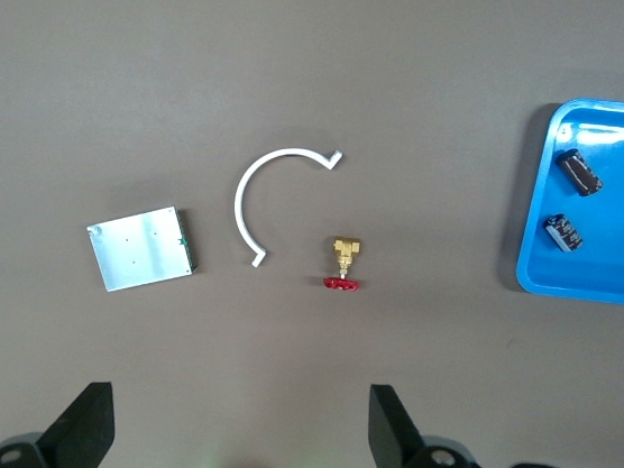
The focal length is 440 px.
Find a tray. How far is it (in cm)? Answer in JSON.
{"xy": [587, 273], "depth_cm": 62.6}
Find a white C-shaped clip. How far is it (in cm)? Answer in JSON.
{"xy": [293, 152], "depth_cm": 60.5}
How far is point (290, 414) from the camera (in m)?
0.695
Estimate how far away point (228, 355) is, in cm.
67.9
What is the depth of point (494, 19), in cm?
56.7
